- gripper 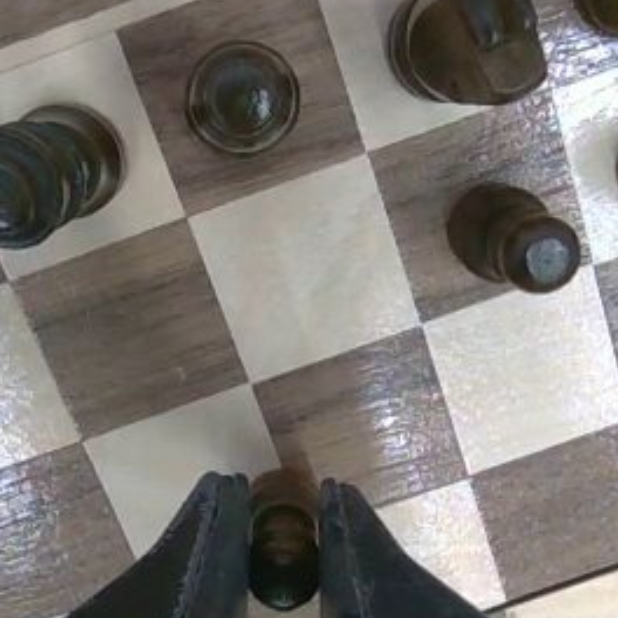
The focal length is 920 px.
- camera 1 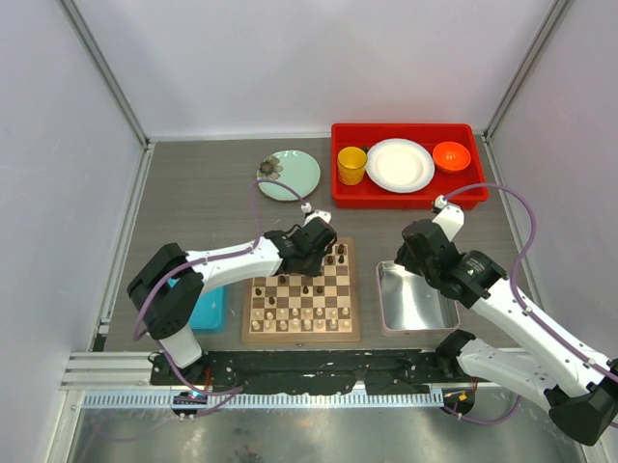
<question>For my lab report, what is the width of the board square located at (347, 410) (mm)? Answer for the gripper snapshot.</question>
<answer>about 30 mm</answer>
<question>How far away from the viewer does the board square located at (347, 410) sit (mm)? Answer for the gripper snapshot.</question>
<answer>about 159 mm</answer>
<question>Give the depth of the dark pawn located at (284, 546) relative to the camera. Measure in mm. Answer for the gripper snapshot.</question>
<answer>about 136 mm</answer>
